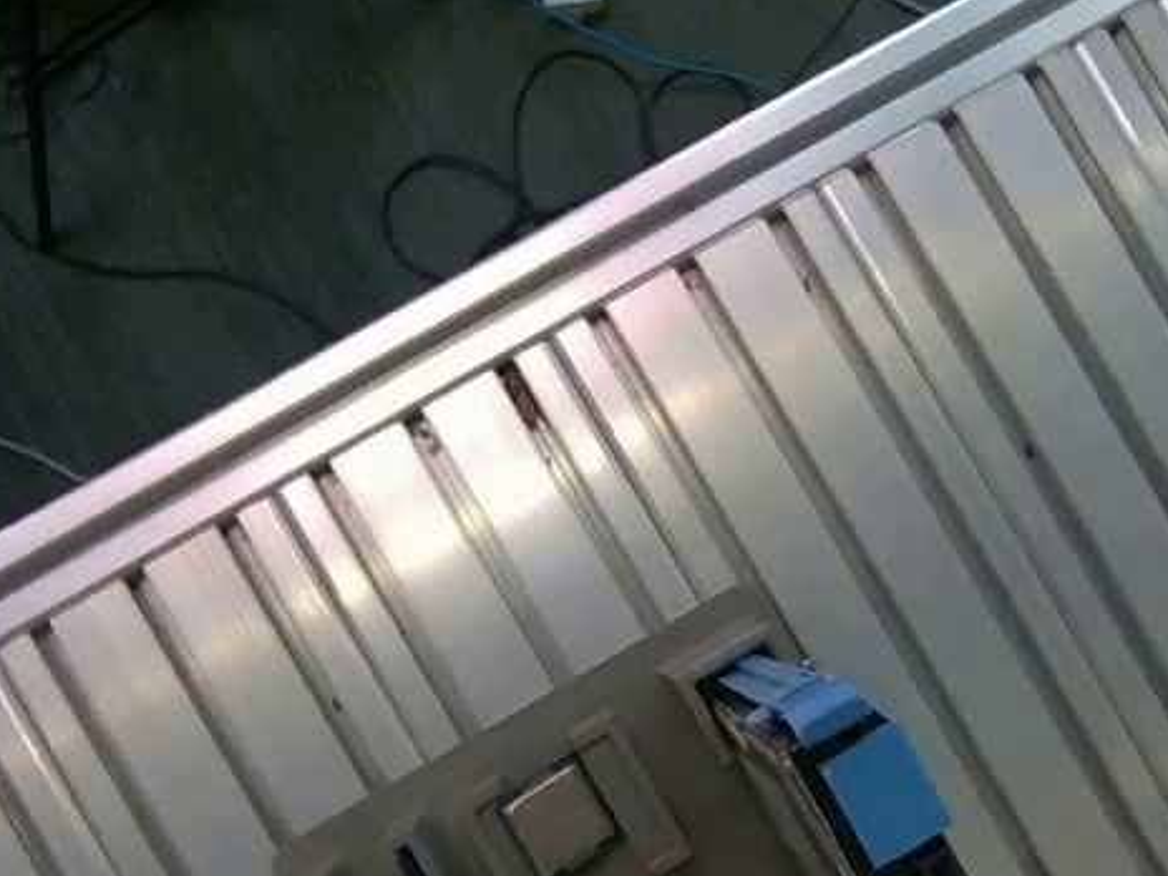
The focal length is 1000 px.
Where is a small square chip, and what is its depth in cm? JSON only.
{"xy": [557, 821], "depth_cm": 35.7}
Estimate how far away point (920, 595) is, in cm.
38.3
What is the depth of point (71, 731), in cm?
37.0
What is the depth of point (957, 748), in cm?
38.5
